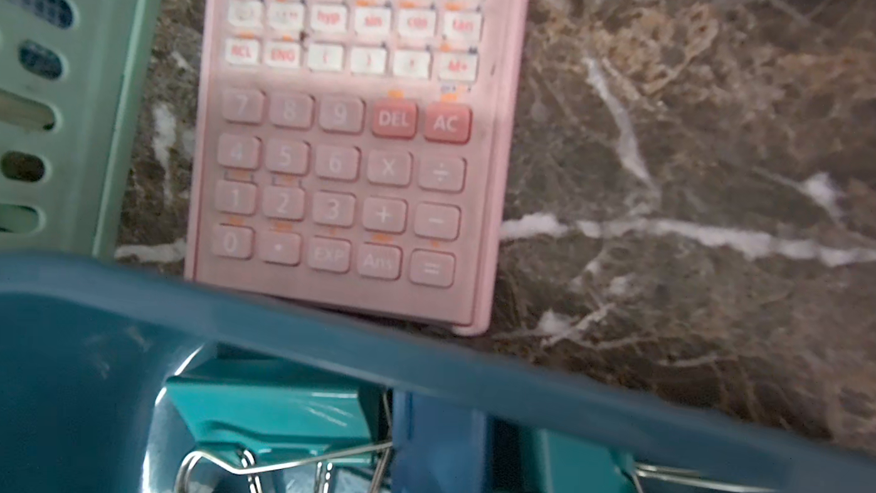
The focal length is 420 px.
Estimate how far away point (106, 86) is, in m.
0.117
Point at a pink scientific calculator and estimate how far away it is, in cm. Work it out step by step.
Position in the image: (365, 19)
Opposite edges: (201, 86), (512, 119)
Apparent size = sqrt((512 - 201)^2 + (119 - 86)^2) = 313 px
Physical size ≈ 7.9 cm
Distance from the camera = focal length * physical size / apparent size = 420 * 7.9 / 313 = 10.6 cm
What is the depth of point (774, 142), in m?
0.105
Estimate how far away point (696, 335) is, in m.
0.109
